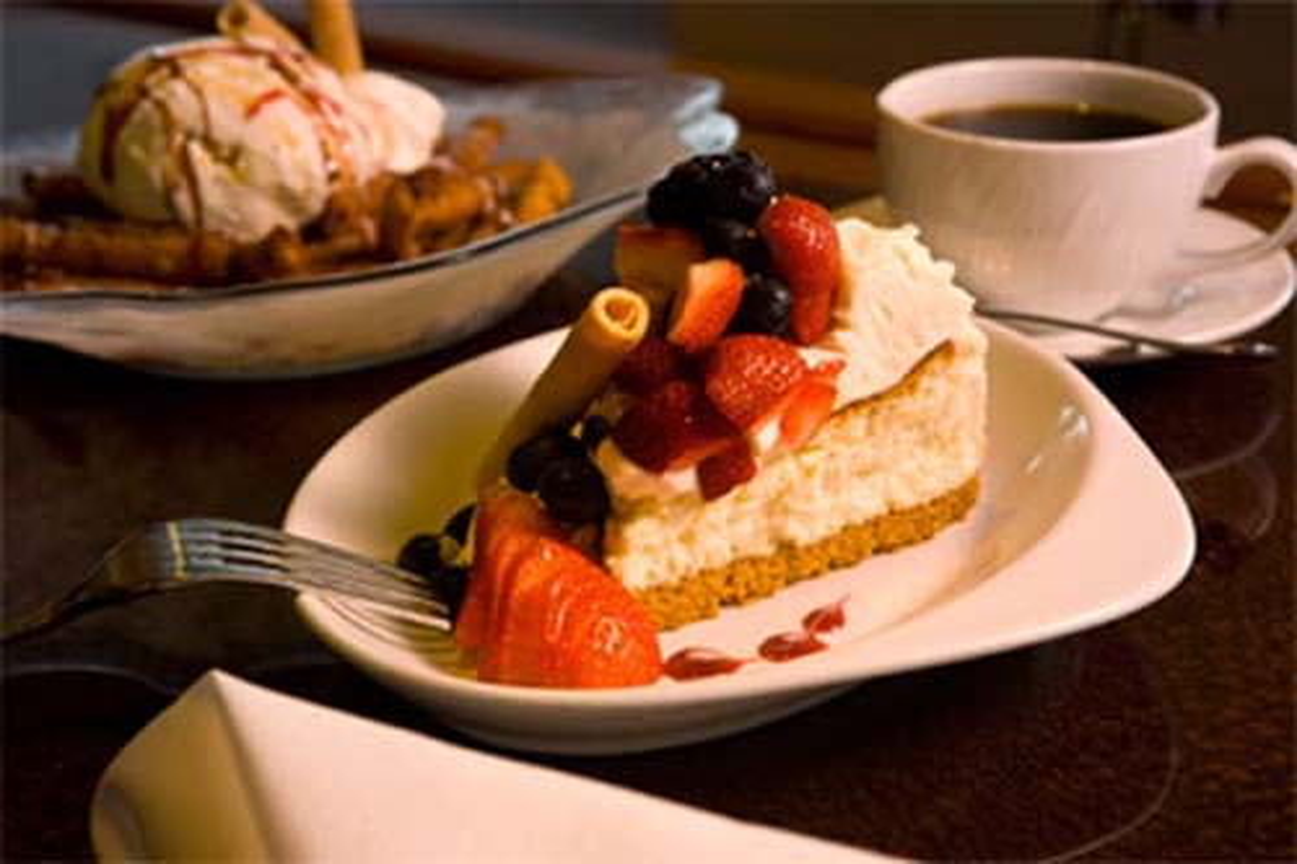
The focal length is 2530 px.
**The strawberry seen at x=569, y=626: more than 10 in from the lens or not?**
yes

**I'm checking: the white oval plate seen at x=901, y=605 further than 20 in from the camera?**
yes

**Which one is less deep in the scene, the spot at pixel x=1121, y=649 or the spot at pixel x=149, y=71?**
The closer one is the spot at pixel x=1121, y=649.

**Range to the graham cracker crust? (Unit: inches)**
It's 24.2 in away.

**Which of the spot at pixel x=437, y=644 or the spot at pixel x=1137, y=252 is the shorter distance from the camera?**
The spot at pixel x=437, y=644 is closer to the camera.

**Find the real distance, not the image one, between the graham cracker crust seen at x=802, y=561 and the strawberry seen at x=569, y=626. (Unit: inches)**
The distance is about 3.2 in.

